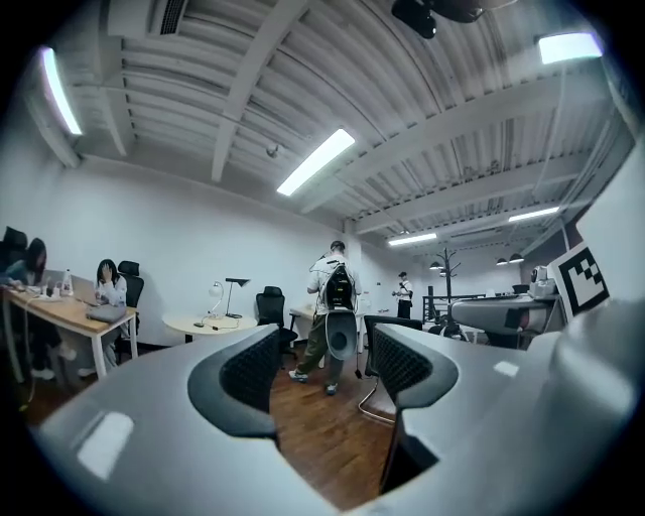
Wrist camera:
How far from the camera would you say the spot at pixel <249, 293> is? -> approx. 2.24 m
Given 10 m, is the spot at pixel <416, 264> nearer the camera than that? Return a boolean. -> true
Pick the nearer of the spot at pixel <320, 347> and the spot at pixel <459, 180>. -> the spot at pixel <320, 347>
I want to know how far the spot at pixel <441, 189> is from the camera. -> approx. 2.28 m
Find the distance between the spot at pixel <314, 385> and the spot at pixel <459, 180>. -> approx. 3.73 m
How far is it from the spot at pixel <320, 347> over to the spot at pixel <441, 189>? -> approx. 3.20 m
